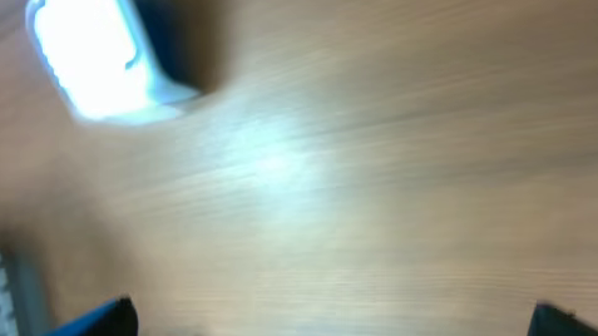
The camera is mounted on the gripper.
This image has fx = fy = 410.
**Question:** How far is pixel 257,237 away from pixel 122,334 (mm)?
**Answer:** 286 mm

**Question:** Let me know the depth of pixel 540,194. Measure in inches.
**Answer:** 10.1 in

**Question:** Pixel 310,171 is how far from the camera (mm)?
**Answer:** 342 mm

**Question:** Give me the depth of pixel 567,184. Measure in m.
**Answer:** 0.248 m

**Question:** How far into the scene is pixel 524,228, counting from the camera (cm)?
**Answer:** 26.3 cm

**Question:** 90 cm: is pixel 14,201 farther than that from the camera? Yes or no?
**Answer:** no

